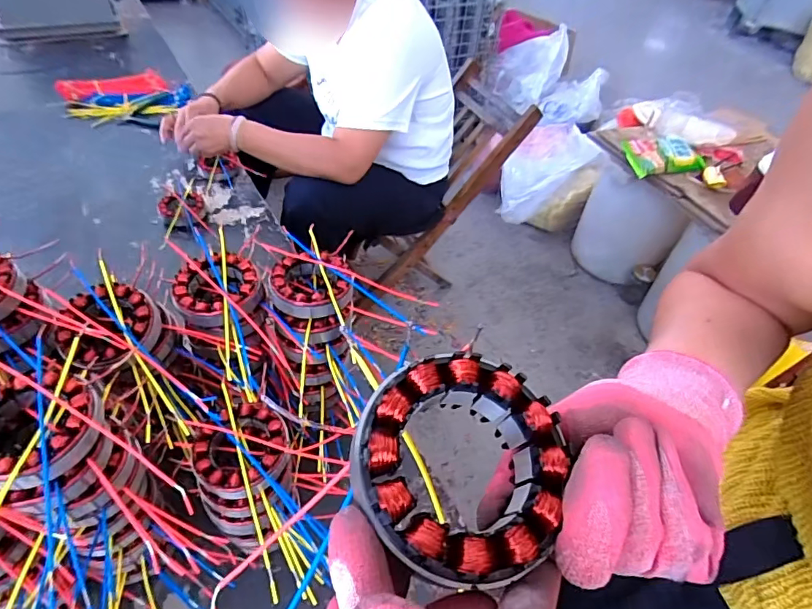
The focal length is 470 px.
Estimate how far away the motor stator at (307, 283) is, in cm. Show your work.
Endpoints: (268, 287), (352, 288)
Physical size ≈ 9.1 cm
Size in pixels = √((352 − 268)² + (288 − 287)²) = 84 px
Distance from the camera = focal length × physical size / size in pixels = 470 × 9.1 / 84 = 50.9 cm
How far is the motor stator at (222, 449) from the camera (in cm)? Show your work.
Endpoints: (191, 455), (290, 455)
Physical size ≈ 9.5 cm
Size in pixels = 290 − 191 = 99 px
Distance from the camera = focal length × physical size / size in pixels = 470 × 9.5 / 99 = 45.1 cm
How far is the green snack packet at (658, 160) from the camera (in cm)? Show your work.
Endpoints: (628, 164), (701, 155)
Physical size ≈ 21.2 cm
Size in pixels = √((701 − 628)² + (164 − 155)²) = 74 px
Distance from the camera = focal length × physical size / size in pixels = 470 × 21.2 / 74 = 134.6 cm
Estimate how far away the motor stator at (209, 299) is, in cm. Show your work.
Endpoints: (170, 292), (263, 292)
Physical size ≈ 9.9 cm
Size in pixels = 263 − 170 = 93 px
Distance from the camera = focal length × physical size / size in pixels = 470 × 9.9 / 93 = 50.0 cm
